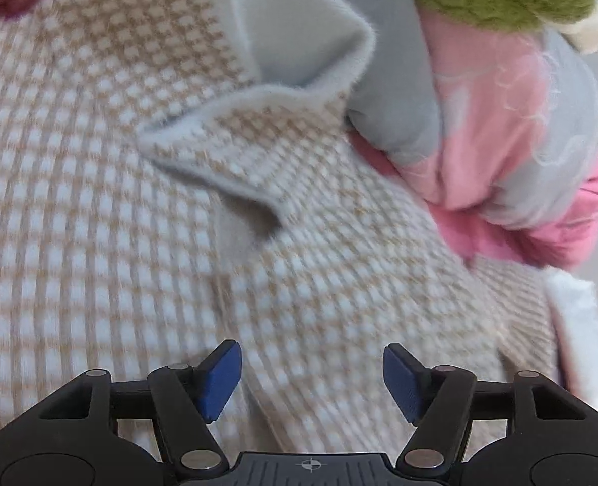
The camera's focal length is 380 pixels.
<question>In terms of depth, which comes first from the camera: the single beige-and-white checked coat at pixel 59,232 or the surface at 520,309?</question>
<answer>single beige-and-white checked coat at pixel 59,232</answer>
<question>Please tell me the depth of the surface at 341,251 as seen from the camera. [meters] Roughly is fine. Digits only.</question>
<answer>0.25</answer>
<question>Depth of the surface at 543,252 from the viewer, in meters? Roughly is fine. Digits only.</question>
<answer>0.63</answer>
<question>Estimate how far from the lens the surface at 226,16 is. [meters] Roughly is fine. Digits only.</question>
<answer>0.17</answer>
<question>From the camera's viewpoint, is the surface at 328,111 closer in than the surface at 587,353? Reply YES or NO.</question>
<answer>YES</answer>
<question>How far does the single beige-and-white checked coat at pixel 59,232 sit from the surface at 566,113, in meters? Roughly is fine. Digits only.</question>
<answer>0.42</answer>
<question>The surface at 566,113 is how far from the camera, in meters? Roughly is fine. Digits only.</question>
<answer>0.29</answer>
